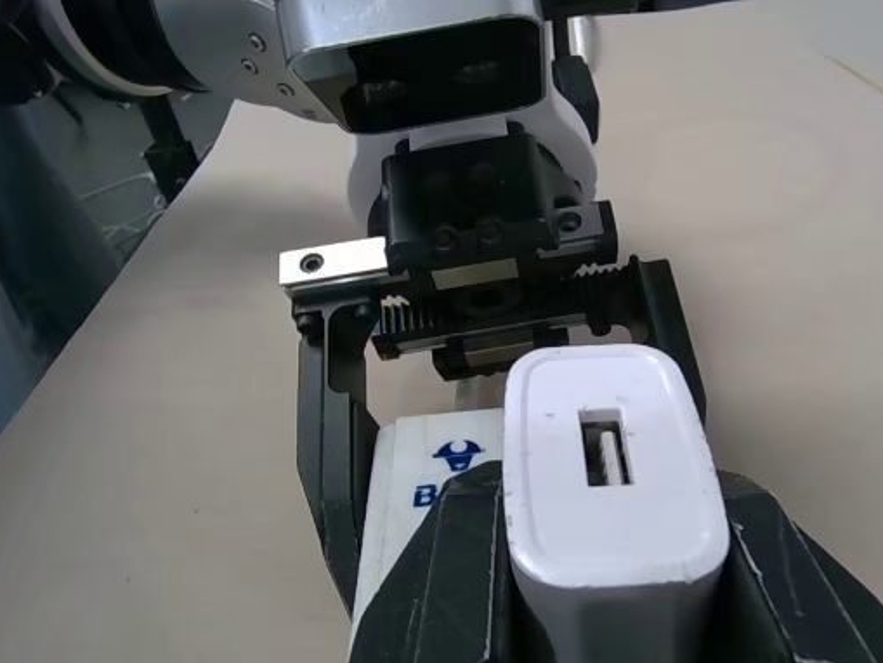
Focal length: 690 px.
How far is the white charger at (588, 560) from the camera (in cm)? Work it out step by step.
Physical size ~ 2.1 cm
Edge pixels: (513, 567), (727, 549)
Size in pixels = sqrt((727 - 513)**2 + (567 - 549)**2) = 215 px
Distance = focal length * physical size / size in pixels = 690 * 2.1 / 215 = 6.7 cm
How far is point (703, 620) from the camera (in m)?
0.072
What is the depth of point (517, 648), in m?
0.074
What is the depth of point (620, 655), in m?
0.073
